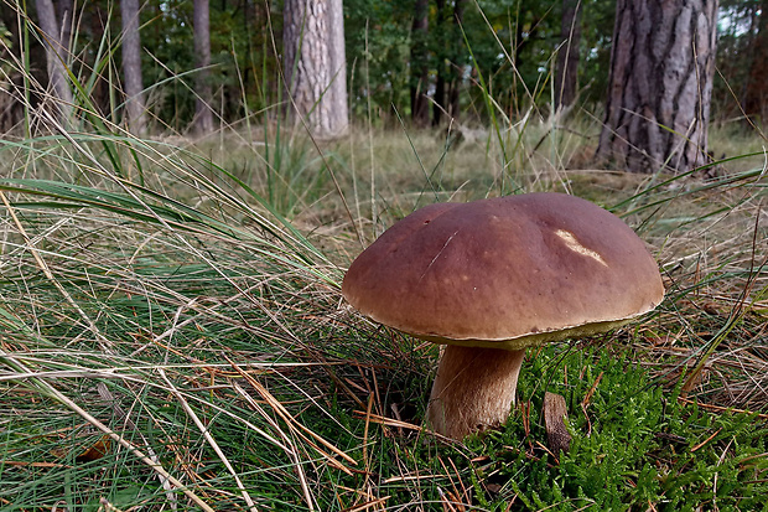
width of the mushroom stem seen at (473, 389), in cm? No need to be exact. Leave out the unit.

5

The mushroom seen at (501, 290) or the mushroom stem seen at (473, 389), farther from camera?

mushroom stem

